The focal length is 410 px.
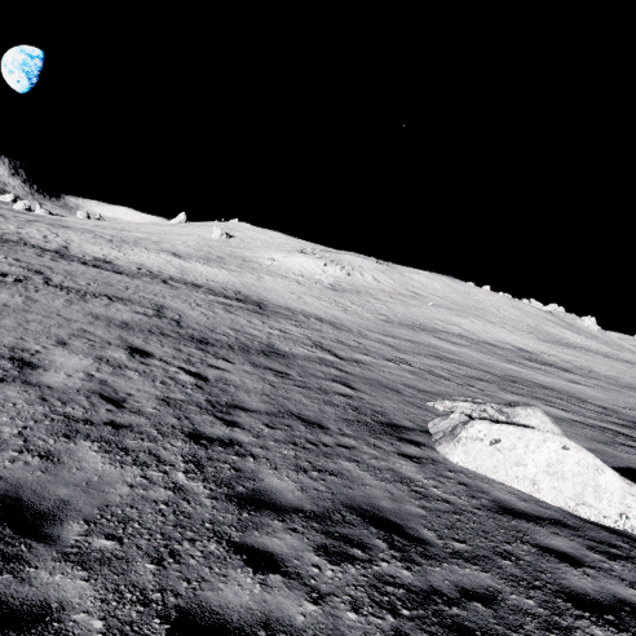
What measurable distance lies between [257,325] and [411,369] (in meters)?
8.16

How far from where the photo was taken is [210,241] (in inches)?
2893

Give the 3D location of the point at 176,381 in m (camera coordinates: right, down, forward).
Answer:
(-3.38, 1.56, 10.04)

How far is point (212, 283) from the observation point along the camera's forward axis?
37725mm

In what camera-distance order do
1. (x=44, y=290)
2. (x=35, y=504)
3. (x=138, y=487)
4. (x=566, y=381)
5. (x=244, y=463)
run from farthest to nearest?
(x=566, y=381), (x=44, y=290), (x=244, y=463), (x=138, y=487), (x=35, y=504)

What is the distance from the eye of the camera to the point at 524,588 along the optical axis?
14.6ft

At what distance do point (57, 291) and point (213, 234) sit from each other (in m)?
60.9

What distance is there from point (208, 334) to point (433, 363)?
1251 cm

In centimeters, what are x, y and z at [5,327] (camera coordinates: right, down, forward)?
(-827, 28, 1133)

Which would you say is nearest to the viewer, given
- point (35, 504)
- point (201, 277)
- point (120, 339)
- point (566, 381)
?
point (35, 504)

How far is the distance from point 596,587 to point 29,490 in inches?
262

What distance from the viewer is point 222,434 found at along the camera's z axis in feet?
24.4

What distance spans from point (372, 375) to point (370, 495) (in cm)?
994

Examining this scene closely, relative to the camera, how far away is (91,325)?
13.8m

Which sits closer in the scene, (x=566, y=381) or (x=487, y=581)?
(x=487, y=581)

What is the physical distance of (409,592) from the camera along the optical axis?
4.03 m

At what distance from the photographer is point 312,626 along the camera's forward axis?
11.1 feet

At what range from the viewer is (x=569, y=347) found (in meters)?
49.9

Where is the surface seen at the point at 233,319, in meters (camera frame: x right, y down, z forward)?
(-4.31, 0.14, 21.47)

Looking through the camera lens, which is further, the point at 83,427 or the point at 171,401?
the point at 171,401

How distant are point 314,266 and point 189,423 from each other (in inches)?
2003

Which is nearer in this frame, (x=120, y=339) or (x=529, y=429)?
(x=529, y=429)

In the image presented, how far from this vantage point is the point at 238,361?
1342cm
